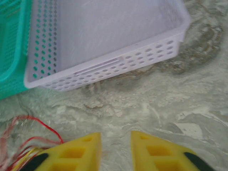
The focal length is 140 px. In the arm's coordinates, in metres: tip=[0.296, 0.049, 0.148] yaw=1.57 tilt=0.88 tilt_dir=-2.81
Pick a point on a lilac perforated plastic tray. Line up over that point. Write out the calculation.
Lilac perforated plastic tray: at (117, 66)
Going straight down, the gripper lands at: (148, 139)
Gap right in the picture ≈ -0.030 m
Gap up in the picture ≈ 0.108 m
Picture right, in the arm's axes = (cos(yaw), sin(yaw)) = (cos(1.57), sin(1.57)) = (0.001, 1.000)
Picture up, in the arm's axes = (-sin(yaw), cos(yaw)) = (-1.000, 0.001)
Move = gap right × picture right + gap up × picture up = -0.030 × (0.001, 1.000) + 0.108 × (-1.000, 0.001) = (-0.108, -0.030) m
Target = tip + move = (0.296, 0.049) + (-0.108, -0.030) = (0.188, 0.019) m
Length of the move = √((-0.108)² + (-0.030)²) = 0.112 m
Lined up before moving (within 0.02 m)? 0.112 ≥ 0.02, so no
